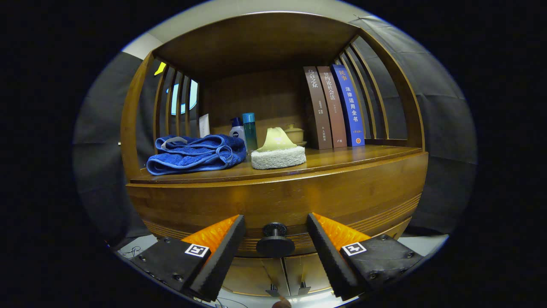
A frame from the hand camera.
Measure how far the folded blue towel seen at (194, 154) and the spot seen at (294, 133) are from each other.
Approximately 26.8 cm.
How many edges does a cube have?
Twelve edges
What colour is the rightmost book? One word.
Blue
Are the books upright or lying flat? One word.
Upright
does the spot at pixel (284, 78) sit closer to the lens than the folded blue towel seen at (194, 154) does
Reply YES or NO.
NO
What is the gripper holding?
The gripper isn't holding anything.
Quick one: how much further out is the spot seen at (294, 133) than the spot at pixel (287, 253)?
Estimated 28.2 cm.
